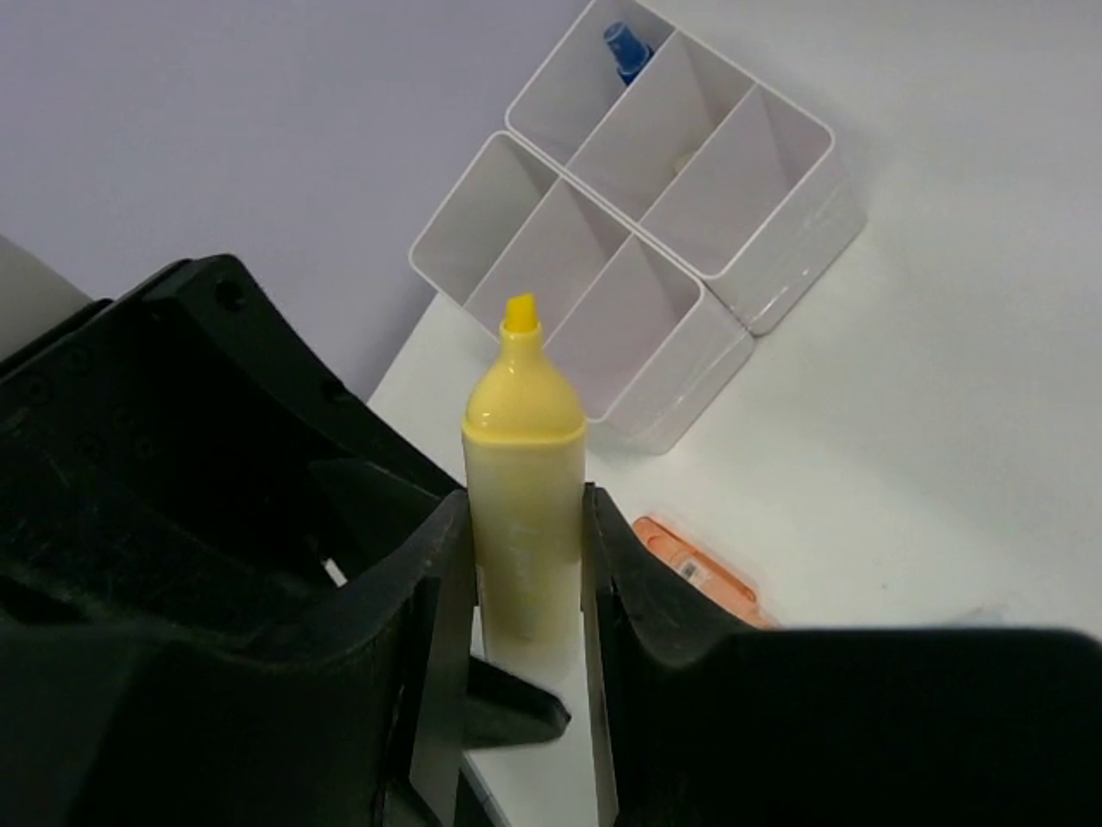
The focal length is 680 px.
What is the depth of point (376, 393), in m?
0.618
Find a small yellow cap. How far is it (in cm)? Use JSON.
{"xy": [522, 319], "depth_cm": 11.9}
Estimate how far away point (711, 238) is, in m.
0.381
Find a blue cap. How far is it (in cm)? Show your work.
Pixel: (632, 52)
Edge pixels: (605, 30), (641, 66)
Size in pixels = sqrt((641 - 605)**2 + (66 - 30)**2) = 51 px
Actual size ~ 2.7 cm
Distance = focal length * actual size / size in pixels = 680 * 2.7 / 51 = 36.0 cm
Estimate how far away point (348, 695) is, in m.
0.054
